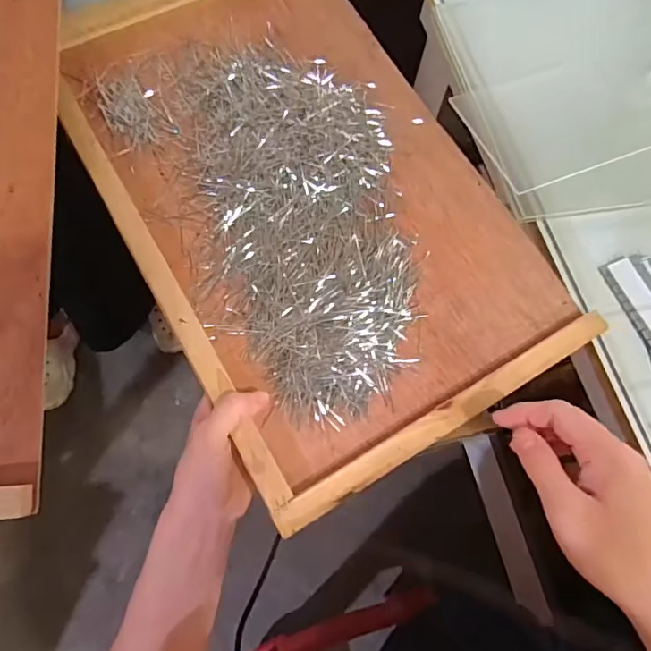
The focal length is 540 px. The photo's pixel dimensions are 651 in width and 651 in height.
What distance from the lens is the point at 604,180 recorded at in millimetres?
647

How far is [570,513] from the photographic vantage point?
1.032ft

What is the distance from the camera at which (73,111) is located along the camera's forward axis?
0.45 metres

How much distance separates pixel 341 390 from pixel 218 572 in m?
0.16

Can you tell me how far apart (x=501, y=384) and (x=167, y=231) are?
29.2 centimetres

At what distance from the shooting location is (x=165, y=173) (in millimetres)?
452

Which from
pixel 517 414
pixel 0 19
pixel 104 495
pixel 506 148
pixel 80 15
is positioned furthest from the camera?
pixel 104 495

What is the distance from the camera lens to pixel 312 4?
520mm

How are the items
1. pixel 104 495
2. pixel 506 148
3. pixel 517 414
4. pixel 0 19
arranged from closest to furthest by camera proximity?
pixel 517 414, pixel 0 19, pixel 506 148, pixel 104 495

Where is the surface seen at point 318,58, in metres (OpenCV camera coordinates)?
(-0.007, -0.255, 0.505)

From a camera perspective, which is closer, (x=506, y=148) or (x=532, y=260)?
(x=532, y=260)

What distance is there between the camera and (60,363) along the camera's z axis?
123.5 cm

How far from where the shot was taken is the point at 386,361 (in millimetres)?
418

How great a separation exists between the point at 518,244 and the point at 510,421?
177mm

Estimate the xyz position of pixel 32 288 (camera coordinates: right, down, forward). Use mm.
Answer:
(-207, -26, 372)

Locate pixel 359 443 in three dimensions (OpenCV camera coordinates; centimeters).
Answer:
(2.5, 8.8, 40.3)

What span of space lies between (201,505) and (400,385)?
0.556 feet

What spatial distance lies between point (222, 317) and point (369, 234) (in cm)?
14.1

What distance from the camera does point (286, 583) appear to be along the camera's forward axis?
3.726 feet

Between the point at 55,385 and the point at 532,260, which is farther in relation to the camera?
the point at 55,385

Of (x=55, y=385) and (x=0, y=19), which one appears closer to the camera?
(x=0, y=19)

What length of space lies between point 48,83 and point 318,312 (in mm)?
277

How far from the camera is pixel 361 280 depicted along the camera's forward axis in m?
0.43
